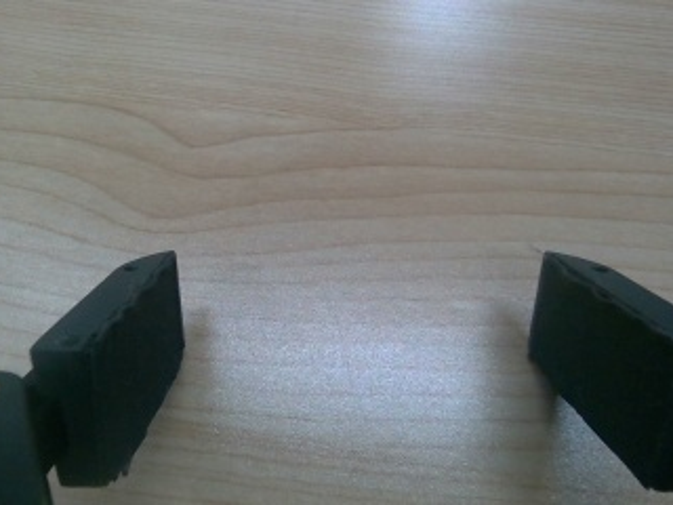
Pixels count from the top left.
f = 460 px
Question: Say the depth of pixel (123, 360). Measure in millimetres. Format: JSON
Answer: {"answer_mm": 67}

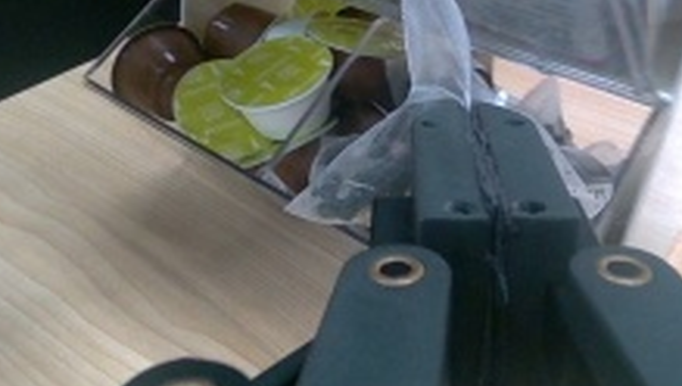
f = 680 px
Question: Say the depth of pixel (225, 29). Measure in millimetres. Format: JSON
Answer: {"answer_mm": 365}

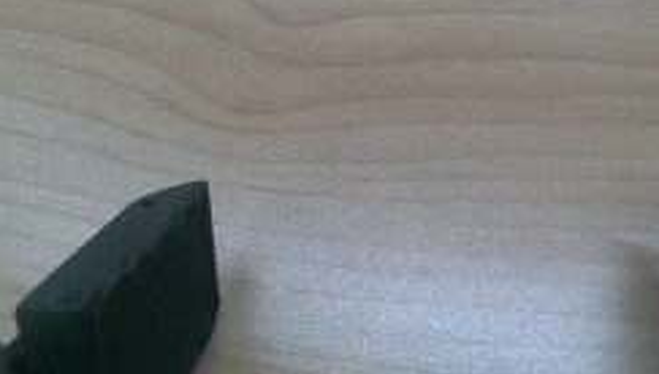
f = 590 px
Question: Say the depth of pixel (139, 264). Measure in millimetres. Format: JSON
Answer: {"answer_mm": 70}

